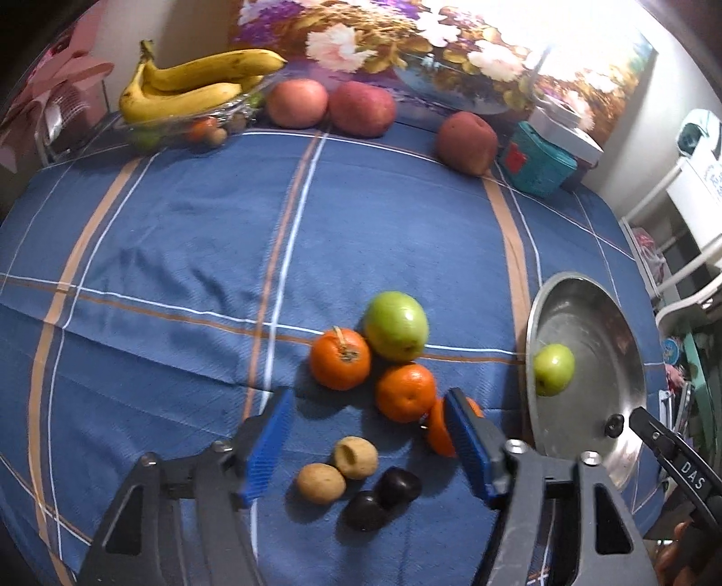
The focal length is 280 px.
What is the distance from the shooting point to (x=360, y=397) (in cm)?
16.7

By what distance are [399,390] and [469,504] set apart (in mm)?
105

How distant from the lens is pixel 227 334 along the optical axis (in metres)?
0.164

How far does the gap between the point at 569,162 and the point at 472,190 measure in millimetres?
159

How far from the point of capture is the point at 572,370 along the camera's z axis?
17.1 cm

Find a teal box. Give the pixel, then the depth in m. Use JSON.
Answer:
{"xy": [541, 165], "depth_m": 0.259}

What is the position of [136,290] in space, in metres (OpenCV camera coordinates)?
(-0.176, -0.021, 0.158)

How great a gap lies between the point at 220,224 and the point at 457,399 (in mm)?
208

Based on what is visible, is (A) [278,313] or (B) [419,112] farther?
(B) [419,112]

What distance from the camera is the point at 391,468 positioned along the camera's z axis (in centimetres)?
14.6

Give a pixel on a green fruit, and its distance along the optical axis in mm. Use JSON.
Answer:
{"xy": [395, 325], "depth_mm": 152}

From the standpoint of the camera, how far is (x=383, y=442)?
159 millimetres

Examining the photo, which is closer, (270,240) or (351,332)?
(351,332)

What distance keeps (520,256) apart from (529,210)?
100 mm

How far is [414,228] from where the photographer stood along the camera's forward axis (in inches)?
8.93

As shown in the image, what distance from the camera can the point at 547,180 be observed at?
0.279 metres

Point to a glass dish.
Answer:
(174,129)

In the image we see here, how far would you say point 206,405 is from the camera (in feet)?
0.476

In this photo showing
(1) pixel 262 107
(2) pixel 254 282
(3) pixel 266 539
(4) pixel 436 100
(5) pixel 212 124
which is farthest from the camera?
(4) pixel 436 100

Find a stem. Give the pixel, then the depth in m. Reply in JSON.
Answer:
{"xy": [340, 337], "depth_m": 0.152}

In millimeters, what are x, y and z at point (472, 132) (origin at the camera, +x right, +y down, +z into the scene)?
(116, -200, 236)
